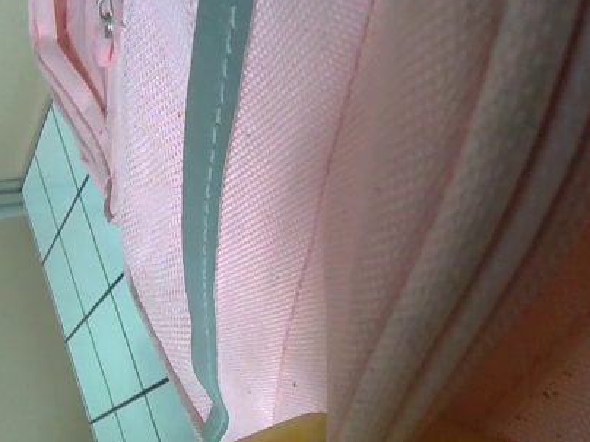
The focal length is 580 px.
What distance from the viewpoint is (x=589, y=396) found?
0.066 m

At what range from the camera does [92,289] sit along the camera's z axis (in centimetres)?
59.0

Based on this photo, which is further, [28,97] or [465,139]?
[28,97]

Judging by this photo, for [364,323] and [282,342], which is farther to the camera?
[282,342]

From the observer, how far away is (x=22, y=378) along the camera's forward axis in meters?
0.733

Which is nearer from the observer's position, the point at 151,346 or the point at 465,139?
the point at 465,139

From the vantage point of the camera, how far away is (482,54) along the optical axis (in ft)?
0.179

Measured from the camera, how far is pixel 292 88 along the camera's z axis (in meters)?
0.093

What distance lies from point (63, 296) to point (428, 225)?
26.93 inches

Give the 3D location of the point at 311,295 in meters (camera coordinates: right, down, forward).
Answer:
(0.003, 0.013, 0.102)

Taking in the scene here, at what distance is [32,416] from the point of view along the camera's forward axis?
0.721 m

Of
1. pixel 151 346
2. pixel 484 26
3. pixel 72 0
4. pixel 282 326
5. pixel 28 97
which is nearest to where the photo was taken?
pixel 484 26

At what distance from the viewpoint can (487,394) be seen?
2.89 inches

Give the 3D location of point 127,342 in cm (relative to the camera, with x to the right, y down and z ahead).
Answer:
(-15.1, 11.0, 53.7)

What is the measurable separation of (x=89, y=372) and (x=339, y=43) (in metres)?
0.641

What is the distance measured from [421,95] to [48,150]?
63.2 centimetres

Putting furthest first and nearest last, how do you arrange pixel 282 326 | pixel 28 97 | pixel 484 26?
pixel 28 97 → pixel 282 326 → pixel 484 26

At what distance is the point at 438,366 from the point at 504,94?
0.103ft

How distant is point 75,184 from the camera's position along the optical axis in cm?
57.9

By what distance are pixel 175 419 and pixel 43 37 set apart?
31.3 cm

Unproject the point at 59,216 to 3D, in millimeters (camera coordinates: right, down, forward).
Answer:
(-250, -5, 638)

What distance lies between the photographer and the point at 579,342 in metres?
0.065
